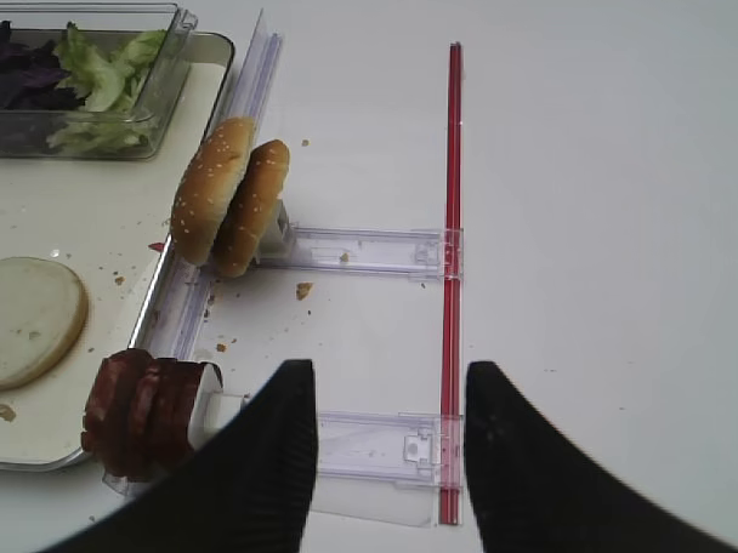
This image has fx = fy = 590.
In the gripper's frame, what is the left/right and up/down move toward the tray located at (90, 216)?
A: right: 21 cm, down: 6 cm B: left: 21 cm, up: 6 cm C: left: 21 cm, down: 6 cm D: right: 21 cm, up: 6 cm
C
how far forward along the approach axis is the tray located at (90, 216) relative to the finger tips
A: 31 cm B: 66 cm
A
